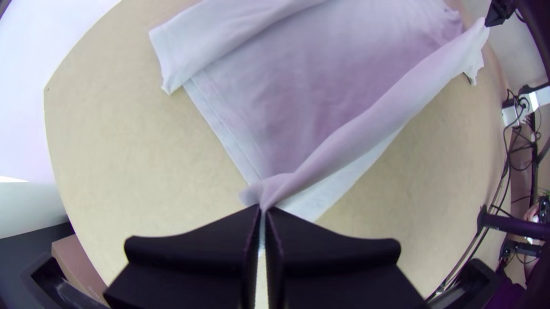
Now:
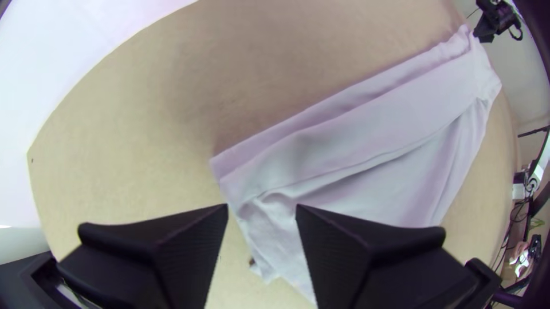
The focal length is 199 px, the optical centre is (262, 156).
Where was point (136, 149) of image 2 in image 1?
[118, 46]
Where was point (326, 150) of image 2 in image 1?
[216, 16]
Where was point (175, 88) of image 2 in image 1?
[142, 14]
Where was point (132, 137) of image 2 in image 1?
[117, 41]
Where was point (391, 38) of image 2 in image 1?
out of view
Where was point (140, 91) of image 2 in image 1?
[125, 21]
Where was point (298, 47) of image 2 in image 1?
out of view
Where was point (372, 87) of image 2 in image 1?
out of view
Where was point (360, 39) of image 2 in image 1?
out of view
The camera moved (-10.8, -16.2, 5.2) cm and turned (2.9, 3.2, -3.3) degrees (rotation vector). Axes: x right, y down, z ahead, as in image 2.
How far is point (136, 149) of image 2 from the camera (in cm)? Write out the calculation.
In image 1: (118, 46)
Lens distortion: too large to triangulate
Estimated depth ≈ 14.5 cm
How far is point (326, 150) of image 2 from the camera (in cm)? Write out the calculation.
In image 1: (216, 16)
Lens distortion: too large to triangulate
Estimated depth ≈ 14.8 cm
